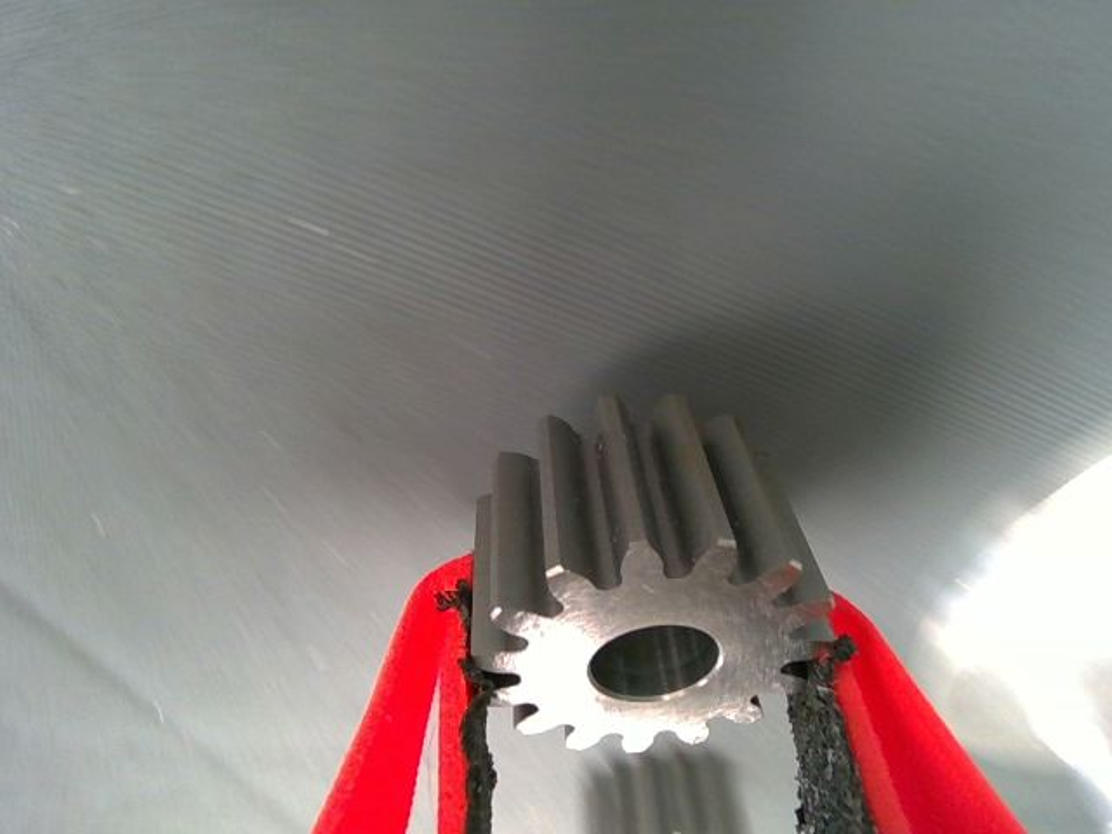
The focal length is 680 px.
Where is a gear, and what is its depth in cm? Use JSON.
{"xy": [650, 589], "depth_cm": 6.9}
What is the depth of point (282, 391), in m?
0.091
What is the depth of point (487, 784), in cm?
7.2
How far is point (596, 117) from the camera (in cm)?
7.0
